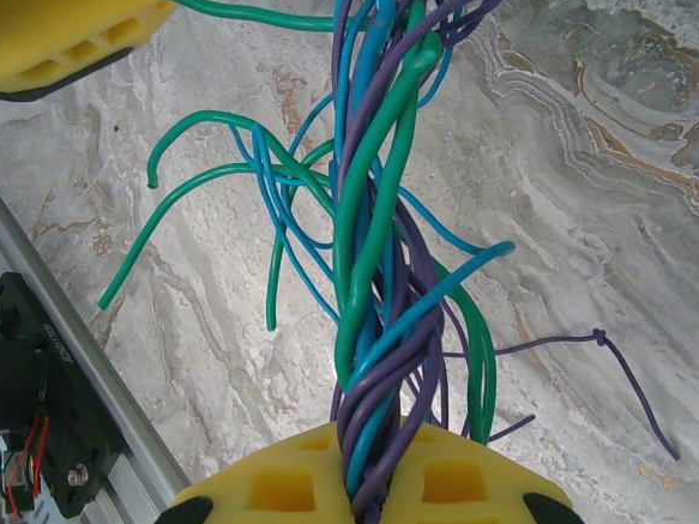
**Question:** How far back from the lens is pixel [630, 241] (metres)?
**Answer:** ~0.167 metres

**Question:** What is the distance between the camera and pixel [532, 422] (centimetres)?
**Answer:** ~17.6 centimetres

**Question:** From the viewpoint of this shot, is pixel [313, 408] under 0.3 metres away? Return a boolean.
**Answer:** true

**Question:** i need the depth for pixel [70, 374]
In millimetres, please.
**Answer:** ~318 millimetres

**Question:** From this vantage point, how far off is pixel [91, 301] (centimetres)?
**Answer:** ~33.2 centimetres

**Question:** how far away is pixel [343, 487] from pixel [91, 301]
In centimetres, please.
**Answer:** ~32.1 centimetres

